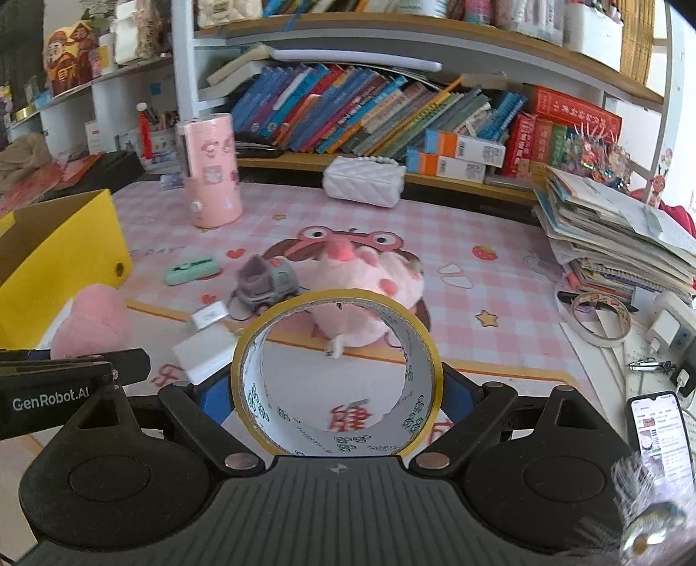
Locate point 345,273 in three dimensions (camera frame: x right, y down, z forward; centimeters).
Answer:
(0.8, -1.2, 25.4)

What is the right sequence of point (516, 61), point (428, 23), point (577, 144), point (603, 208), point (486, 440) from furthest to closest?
point (516, 61), point (577, 144), point (428, 23), point (603, 208), point (486, 440)

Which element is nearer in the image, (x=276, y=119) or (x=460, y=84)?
(x=460, y=84)

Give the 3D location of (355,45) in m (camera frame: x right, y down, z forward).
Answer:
(0.040, -0.499, 0.527)

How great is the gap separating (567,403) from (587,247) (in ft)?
1.268

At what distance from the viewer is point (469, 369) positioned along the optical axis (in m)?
0.264

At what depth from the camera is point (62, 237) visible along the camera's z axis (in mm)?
235

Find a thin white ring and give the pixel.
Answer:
(603,320)

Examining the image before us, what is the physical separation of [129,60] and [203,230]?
1.494 feet

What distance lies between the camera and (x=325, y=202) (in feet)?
1.725

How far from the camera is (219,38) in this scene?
0.515m

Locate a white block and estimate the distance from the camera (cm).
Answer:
(205, 348), 24.4 cm

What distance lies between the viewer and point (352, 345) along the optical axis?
0.259 metres

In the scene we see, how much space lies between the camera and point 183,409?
0.073 m

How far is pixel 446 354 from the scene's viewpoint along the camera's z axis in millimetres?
279

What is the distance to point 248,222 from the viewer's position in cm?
47.1

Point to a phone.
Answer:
(661, 431)

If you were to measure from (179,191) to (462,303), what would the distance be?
559 millimetres

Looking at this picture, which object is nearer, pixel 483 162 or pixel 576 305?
pixel 576 305

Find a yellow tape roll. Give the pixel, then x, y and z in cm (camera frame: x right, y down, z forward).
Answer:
[337, 379], at (0.2, 7.3, 25.9)

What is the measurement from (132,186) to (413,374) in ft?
2.582
